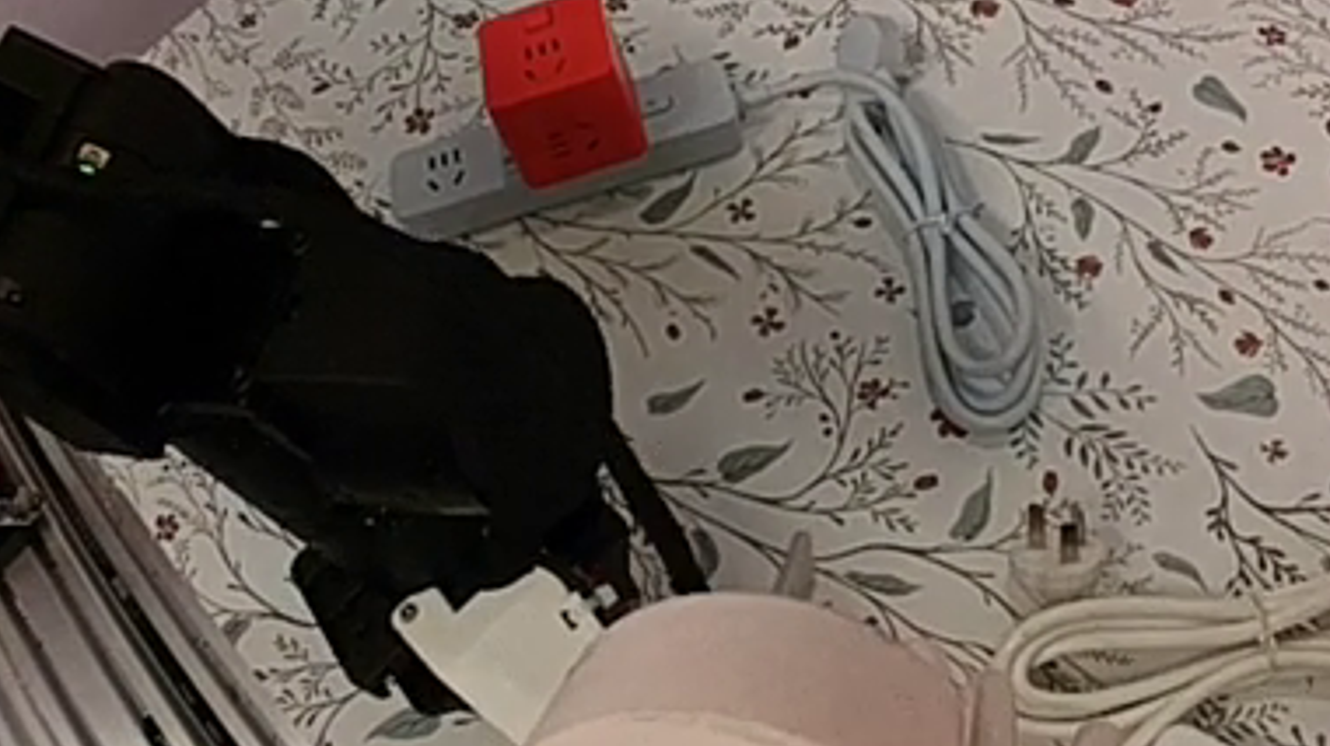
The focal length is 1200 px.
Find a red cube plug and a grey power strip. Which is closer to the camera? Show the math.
Red cube plug: pixel (558, 85), depth ≈ 51.2 cm
Grey power strip: pixel (456, 183), depth ≈ 58.5 cm
Comparison: 51.2 < 58.5
Closer: red cube plug
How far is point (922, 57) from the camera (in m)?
0.591
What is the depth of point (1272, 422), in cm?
44.2
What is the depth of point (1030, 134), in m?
0.550
